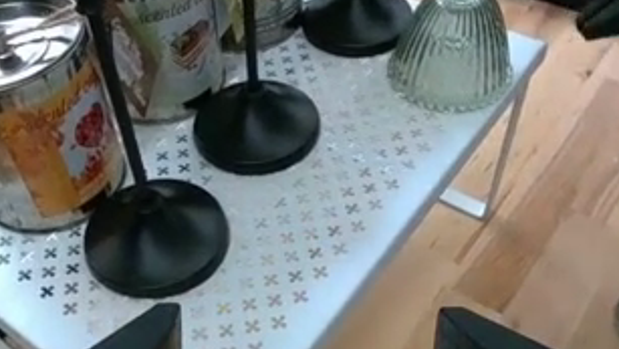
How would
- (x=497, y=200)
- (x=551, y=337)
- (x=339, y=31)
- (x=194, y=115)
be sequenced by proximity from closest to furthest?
(x=194, y=115) < (x=339, y=31) < (x=551, y=337) < (x=497, y=200)

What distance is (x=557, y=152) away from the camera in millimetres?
572

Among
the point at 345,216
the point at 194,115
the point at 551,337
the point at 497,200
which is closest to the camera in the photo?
the point at 345,216

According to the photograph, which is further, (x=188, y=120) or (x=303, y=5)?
(x=303, y=5)

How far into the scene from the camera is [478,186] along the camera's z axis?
0.543 m

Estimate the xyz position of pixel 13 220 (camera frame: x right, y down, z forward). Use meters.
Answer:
(-0.146, 0.022, 0.307)

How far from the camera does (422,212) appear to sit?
1.084ft

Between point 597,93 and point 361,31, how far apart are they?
31.8 cm

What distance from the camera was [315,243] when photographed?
1.013 ft

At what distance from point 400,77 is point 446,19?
3.9 centimetres

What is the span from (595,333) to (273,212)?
0.263m

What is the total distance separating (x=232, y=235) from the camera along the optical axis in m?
0.313

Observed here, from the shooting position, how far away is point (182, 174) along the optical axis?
1.115 ft

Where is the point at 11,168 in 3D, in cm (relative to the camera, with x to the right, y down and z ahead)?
(-13.4, -0.3, 28.3)

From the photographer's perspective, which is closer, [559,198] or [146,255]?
[146,255]

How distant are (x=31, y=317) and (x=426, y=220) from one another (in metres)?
0.325

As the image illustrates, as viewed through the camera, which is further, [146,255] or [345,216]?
[345,216]

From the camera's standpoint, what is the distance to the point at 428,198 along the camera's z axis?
0.332 meters

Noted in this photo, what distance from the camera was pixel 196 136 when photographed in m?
0.348

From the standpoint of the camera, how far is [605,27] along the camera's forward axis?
14.48 inches

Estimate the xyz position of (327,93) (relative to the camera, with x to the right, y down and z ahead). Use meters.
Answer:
(0.009, -0.046, 0.385)

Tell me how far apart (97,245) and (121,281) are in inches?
0.94

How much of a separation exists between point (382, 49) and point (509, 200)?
0.197 meters
